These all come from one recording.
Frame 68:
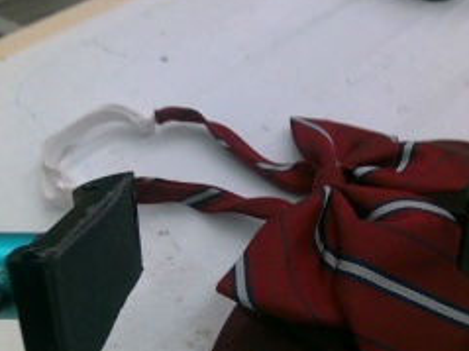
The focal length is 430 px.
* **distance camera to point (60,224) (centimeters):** 8
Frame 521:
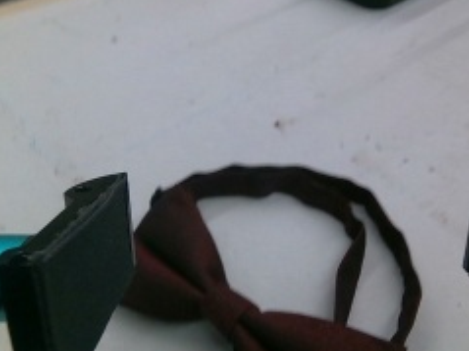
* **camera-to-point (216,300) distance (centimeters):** 15
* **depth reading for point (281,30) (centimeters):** 33
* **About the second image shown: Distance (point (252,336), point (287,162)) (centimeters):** 11
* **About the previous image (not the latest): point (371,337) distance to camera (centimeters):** 13
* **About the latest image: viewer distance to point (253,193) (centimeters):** 21
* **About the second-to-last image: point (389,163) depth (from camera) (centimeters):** 19
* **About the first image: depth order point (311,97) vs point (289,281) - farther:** point (311,97)
